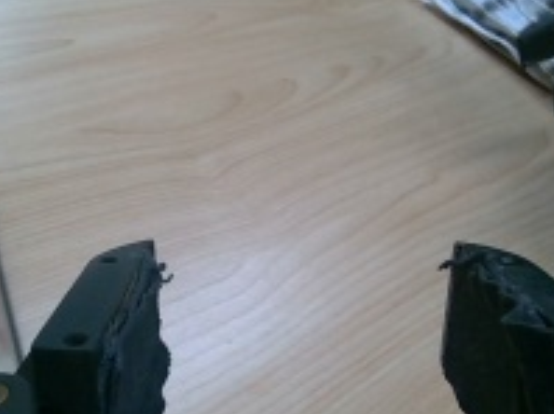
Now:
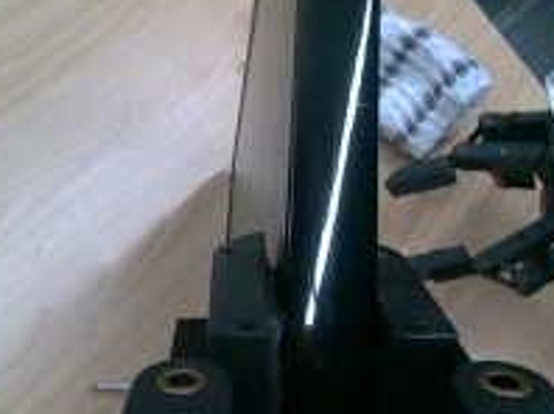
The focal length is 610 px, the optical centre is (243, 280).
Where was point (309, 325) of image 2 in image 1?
moved
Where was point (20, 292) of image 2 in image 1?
[217, 75]
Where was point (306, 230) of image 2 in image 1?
moved
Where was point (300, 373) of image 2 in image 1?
moved
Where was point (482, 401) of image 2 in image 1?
on the gripper
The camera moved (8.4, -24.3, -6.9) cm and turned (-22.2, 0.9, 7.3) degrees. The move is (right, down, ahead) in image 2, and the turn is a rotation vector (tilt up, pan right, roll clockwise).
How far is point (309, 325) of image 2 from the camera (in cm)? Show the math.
In image 1: it moved, so can't triangulate
Depth by eye ≈ 8.5 cm
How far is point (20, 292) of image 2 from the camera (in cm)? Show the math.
In image 1: (217, 75)
Lens distortion: small
With the camera's turn undone = (217, 75) rotated by (22.2, -0.9, -7.3) degrees = (149, -238)
Disparity in y = -238 - 292 = -530 px
Pixels from centre = -238 - 280 = -518 px
Depth = (focal length * move down - pixels from centre * move ahead) / disparity = (610 * (-24.3) - (-518) * (-6.9)) / (-530) = (-14823 - 3574.2) / (-530) = -18397.2 / (-530) = 34.7 cm
